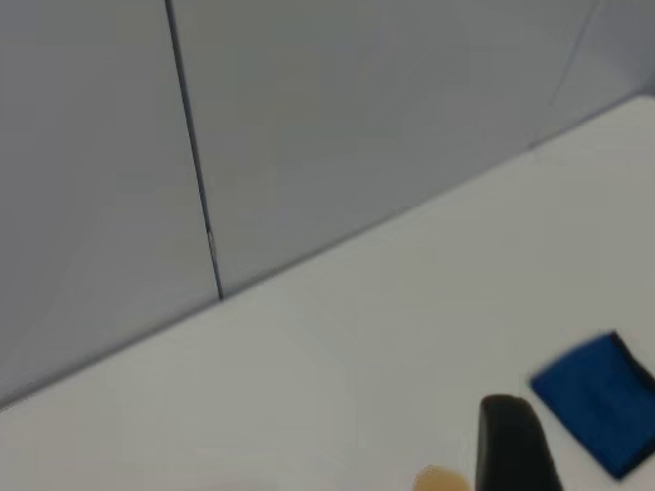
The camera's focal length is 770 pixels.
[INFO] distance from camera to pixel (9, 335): 62.5 cm
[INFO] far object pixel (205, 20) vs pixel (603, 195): pixel (603, 195)
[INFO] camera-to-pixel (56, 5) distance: 41.0 cm
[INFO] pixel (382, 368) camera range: 75.2 cm
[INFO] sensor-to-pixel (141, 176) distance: 55.4 cm
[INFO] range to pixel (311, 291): 79.5 cm
